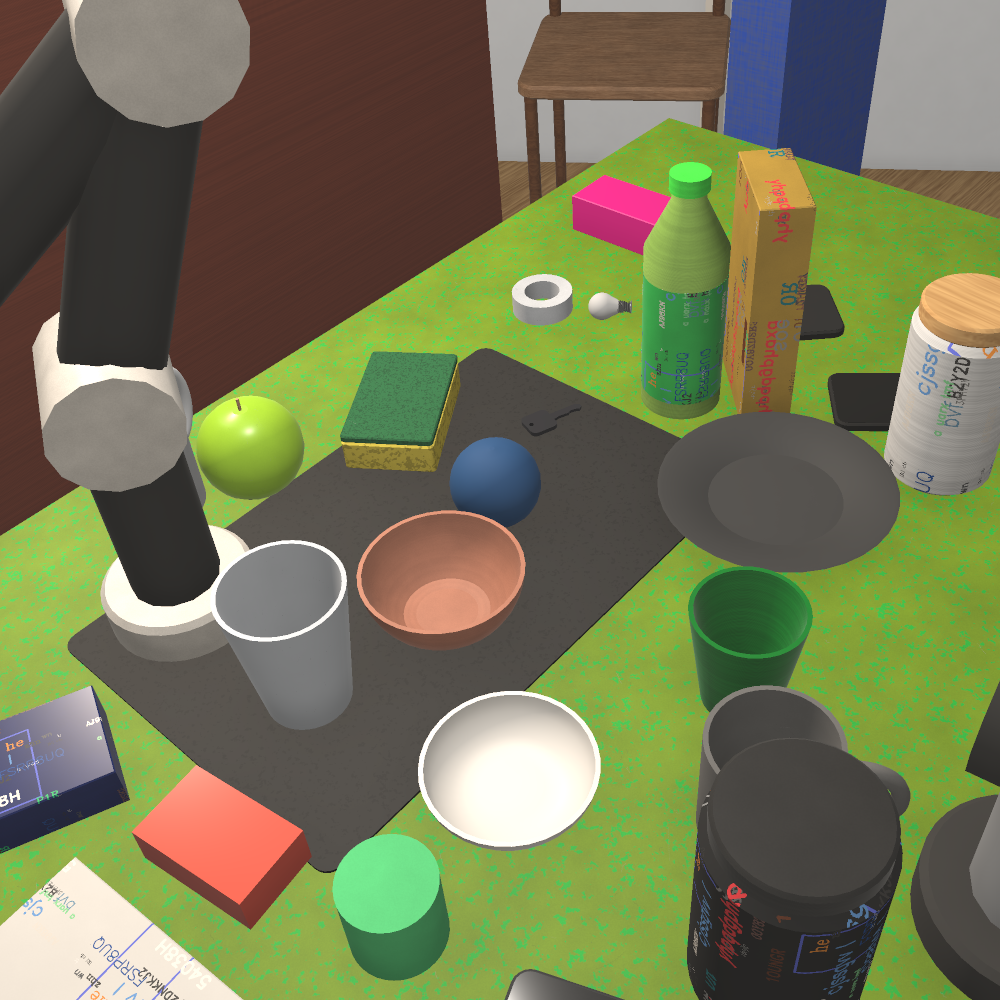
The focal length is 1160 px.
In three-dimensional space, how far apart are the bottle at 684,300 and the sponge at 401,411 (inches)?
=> 9.2 inches.
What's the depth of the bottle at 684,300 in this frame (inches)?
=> 34.0 inches.
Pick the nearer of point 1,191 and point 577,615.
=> Point 1,191.
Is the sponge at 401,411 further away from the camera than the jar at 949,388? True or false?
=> True.
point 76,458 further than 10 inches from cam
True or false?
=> True.
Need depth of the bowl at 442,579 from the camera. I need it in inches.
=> 32.3 inches.
